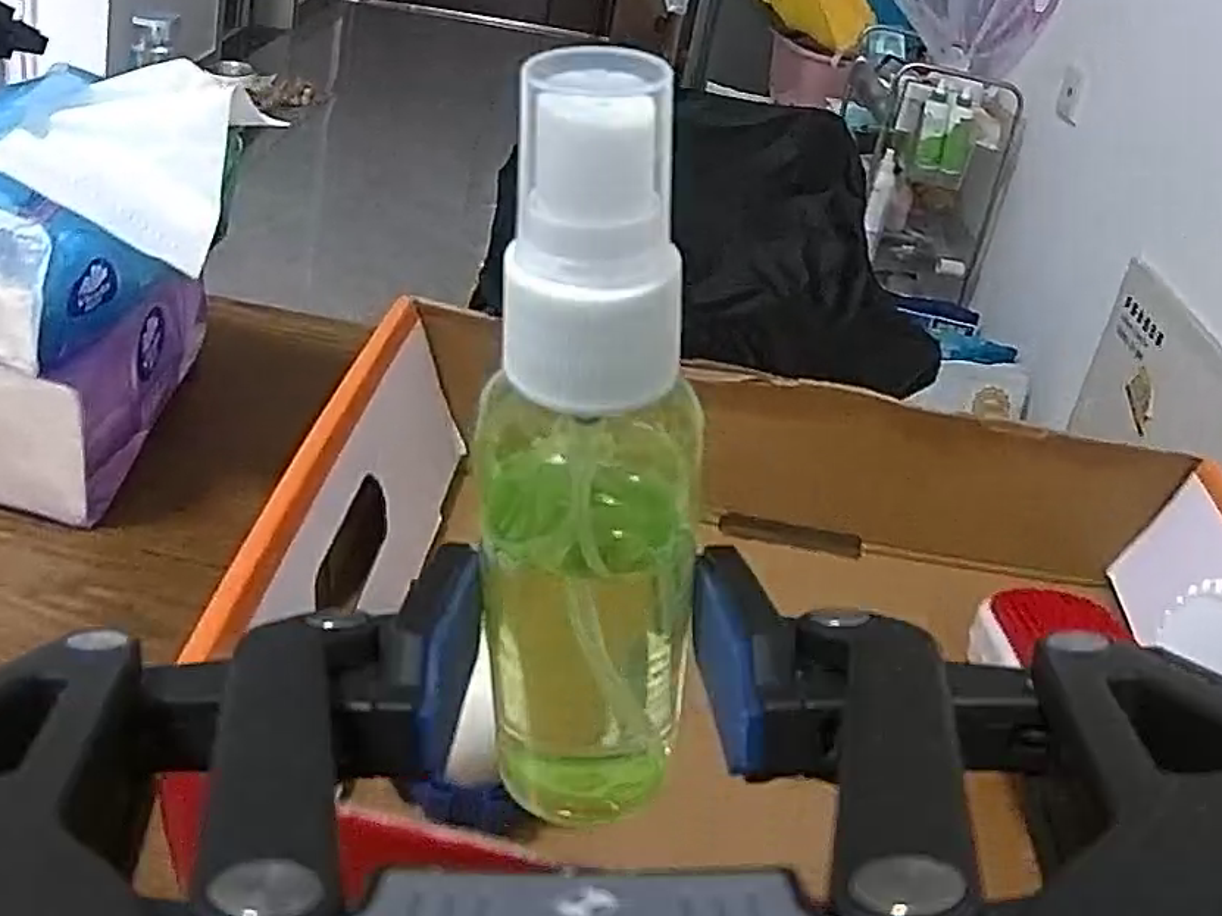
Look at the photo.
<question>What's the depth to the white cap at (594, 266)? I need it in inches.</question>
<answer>Approximately 4.9 in.</answer>
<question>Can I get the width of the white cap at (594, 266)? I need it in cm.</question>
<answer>My estimate is 1.7 cm.</answer>
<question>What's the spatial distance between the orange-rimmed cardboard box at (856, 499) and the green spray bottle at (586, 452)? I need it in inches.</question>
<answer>Somewhere around 12.4 in.</answer>
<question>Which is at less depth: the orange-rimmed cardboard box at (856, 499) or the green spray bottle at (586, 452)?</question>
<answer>The green spray bottle, by the look of it.</answer>
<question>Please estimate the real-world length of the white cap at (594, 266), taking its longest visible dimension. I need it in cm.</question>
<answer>Roughly 4.3 cm.</answer>
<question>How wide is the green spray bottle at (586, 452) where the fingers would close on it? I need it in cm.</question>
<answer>Roughly 2.8 cm.</answer>
